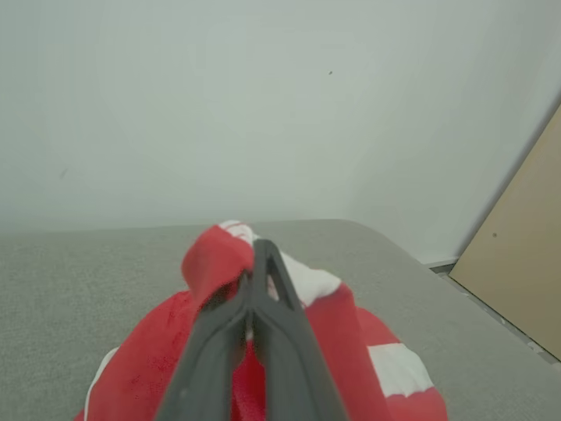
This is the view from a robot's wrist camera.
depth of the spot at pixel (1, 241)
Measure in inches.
approx. 12.3 inches
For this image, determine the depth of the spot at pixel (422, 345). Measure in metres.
approx. 0.388 metres
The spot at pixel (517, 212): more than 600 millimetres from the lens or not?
yep
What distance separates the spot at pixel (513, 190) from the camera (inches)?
approx. 46.4 inches
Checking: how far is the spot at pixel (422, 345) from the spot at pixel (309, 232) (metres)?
approx. 0.227 metres
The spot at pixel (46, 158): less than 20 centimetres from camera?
nope
